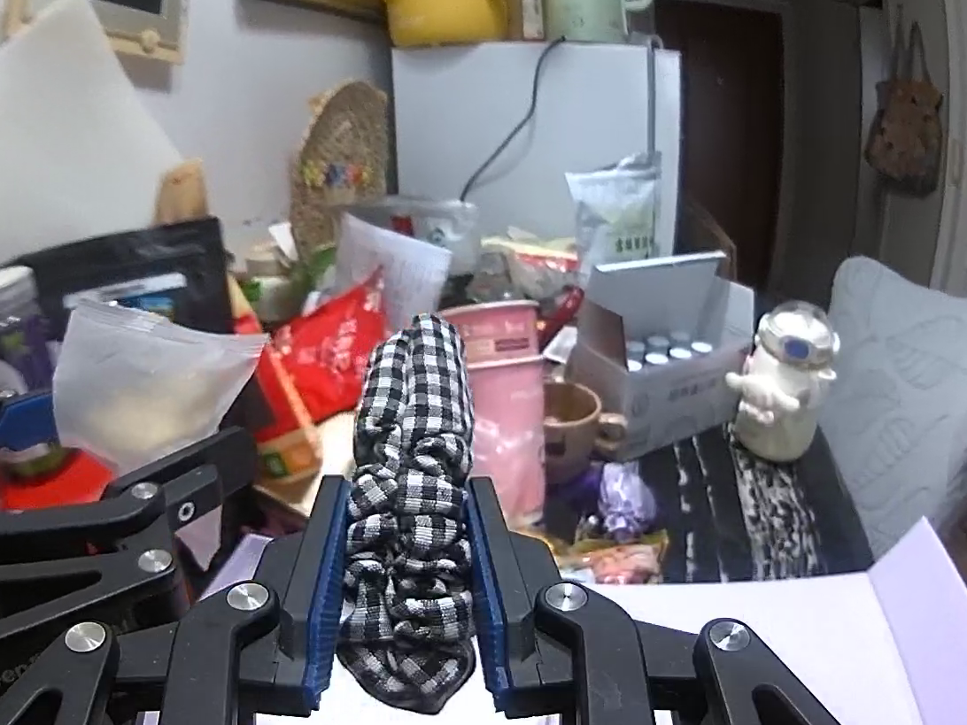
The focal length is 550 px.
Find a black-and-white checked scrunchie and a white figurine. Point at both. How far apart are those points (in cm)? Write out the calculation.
Black-and-white checked scrunchie: pixel (406, 636), depth: about 9.0 cm
White figurine: pixel (784, 380), depth: about 44.3 cm
Difference in the image plane: about 37.2 cm
Depth difference = 44.3 - 9.0 = 35.3 cm
Distance = sqrt(difference in the image plane^2 + depth difference^2) = sqrt(37.2^2 + 35.3^2) = 51.3 cm
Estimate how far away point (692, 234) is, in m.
0.949
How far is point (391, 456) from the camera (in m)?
0.112
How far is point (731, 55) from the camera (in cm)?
272.5
